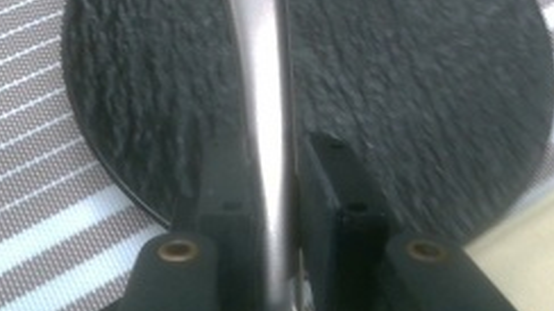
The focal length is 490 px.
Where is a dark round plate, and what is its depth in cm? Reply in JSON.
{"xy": [423, 57], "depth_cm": 22.1}
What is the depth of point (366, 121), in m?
0.21
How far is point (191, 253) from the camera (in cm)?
7.0
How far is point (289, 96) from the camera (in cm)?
9.8
